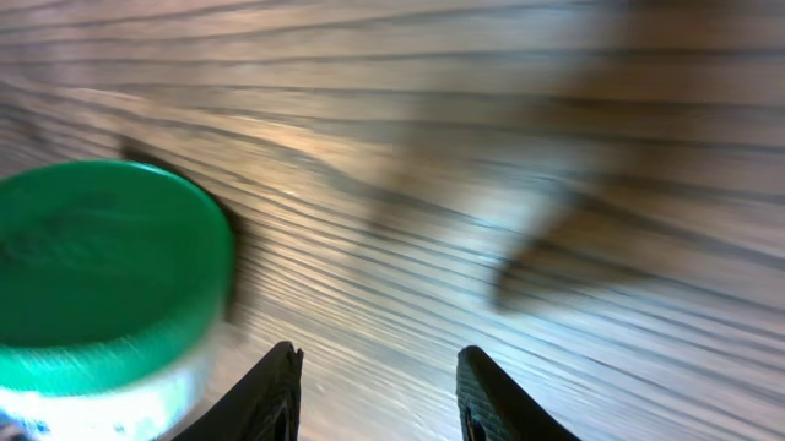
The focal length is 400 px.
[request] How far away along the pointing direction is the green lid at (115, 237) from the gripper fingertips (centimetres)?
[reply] 2.2 cm
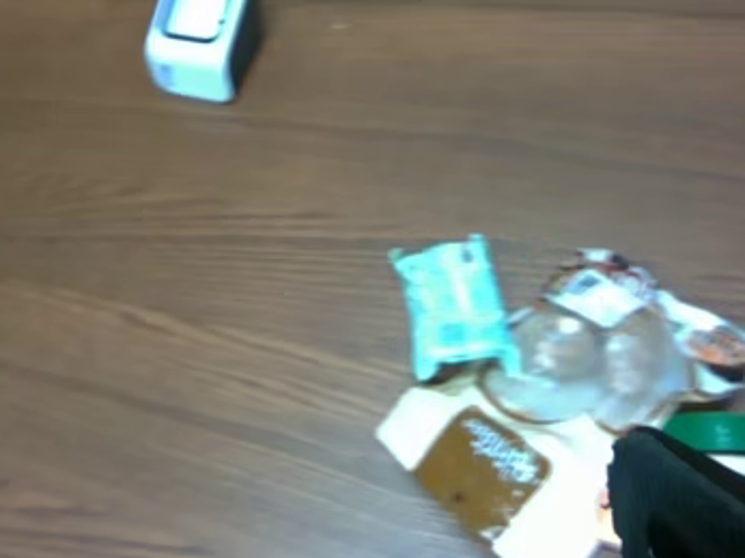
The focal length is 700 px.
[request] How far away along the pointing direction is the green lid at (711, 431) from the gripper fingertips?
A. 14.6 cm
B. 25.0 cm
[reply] B. 25.0 cm
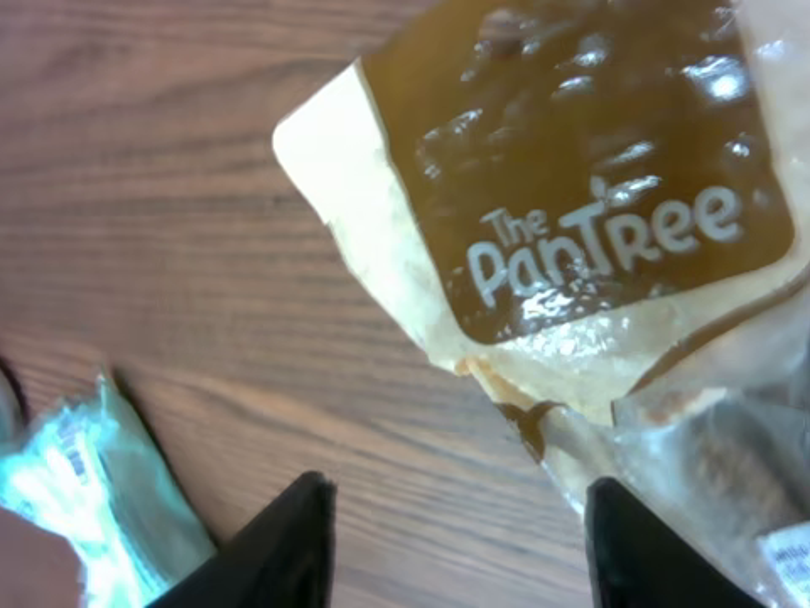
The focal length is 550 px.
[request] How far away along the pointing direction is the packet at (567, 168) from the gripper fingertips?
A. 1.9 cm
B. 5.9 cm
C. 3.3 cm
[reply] B. 5.9 cm
